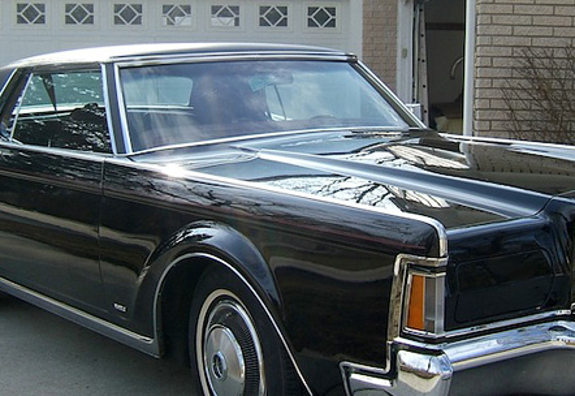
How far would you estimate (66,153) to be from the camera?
14.6 ft

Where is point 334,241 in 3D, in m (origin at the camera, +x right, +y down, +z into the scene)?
(0.15, 0.13, 2.98)

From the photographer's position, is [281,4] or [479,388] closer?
[479,388]

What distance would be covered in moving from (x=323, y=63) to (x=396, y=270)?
2269 millimetres

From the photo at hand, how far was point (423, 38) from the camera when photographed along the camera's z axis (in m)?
12.4

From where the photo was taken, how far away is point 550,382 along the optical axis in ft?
9.89

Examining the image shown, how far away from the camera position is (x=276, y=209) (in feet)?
10.6

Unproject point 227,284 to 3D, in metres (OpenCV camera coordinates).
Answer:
(-0.21, 0.30, 3.41)

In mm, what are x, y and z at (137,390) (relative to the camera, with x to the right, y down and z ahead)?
(-677, 868, 4426)

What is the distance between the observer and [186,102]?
4.39 metres

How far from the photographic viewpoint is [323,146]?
165 inches

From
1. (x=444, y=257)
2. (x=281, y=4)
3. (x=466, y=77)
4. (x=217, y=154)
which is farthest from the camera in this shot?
(x=281, y=4)

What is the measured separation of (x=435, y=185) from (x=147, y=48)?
1.76 metres

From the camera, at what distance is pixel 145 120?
4.28 m

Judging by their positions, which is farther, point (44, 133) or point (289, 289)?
point (44, 133)

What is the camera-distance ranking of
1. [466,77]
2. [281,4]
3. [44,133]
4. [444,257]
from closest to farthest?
[444,257] < [44,133] < [466,77] < [281,4]

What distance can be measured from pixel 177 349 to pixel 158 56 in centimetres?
140

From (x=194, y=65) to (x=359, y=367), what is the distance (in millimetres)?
2041

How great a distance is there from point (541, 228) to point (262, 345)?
101 cm

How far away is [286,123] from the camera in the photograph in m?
4.47

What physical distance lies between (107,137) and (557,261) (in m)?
2.11

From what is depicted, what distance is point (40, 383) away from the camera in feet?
14.9

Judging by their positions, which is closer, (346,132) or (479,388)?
(479,388)
